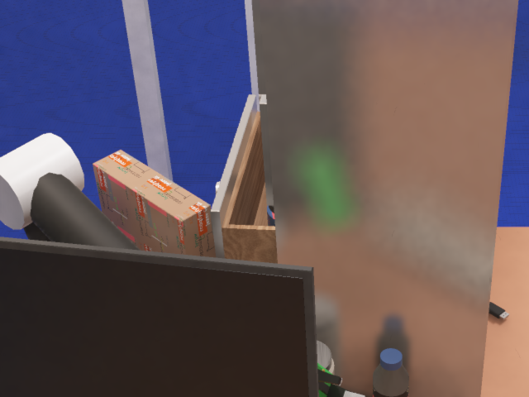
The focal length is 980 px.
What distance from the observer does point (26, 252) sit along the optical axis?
0.99 metres

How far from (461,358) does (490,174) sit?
1.028ft

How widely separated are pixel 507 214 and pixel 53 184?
2.21 meters

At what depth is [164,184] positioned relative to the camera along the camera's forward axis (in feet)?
4.64

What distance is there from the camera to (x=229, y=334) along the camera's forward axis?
1.00m

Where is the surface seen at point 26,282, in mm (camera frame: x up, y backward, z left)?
(-88, -1019, 248)

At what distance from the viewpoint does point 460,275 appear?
1282mm

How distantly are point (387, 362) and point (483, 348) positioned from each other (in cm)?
14.1

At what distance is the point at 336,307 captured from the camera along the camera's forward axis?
134.7cm

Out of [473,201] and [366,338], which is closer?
[473,201]

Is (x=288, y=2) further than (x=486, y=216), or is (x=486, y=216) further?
(x=486, y=216)

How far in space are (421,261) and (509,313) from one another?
37.1cm

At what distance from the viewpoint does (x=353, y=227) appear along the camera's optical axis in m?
1.26

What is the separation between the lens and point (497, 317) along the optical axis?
5.152 ft

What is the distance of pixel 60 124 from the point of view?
393.5 centimetres

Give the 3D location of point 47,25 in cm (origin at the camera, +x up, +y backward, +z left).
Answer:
(83.6, -471.4, 104.7)

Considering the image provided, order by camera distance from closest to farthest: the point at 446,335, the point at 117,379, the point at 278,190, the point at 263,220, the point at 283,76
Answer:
the point at 117,379 < the point at 283,76 < the point at 278,190 < the point at 446,335 < the point at 263,220
